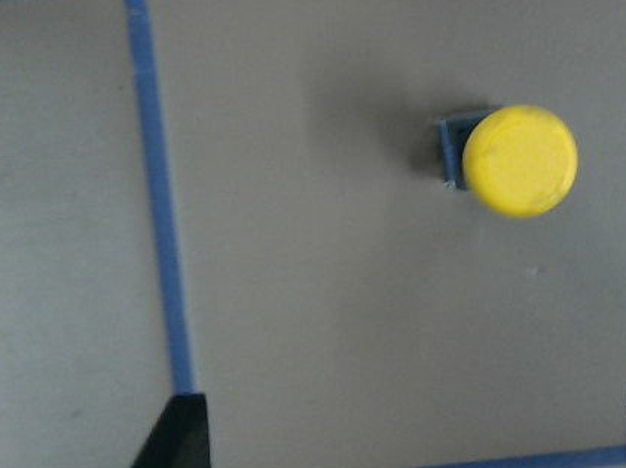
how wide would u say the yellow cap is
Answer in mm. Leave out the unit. 38
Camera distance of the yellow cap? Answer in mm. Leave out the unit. 233
